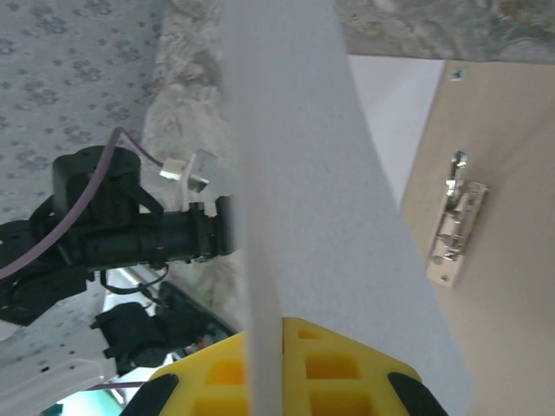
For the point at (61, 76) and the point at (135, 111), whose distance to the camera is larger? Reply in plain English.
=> The point at (135, 111) sits farther back.
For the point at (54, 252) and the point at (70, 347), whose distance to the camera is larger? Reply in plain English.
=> The point at (70, 347) sits farther back.
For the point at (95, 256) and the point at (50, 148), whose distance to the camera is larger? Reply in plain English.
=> The point at (50, 148) sits farther back.
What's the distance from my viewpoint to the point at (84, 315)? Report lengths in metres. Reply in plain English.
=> Approximately 0.744 m.
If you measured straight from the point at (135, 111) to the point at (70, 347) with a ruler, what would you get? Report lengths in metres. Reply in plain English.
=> Best guess: 0.464 m.
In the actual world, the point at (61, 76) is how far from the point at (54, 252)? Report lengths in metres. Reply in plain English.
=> Roughly 0.427 m in a straight line.
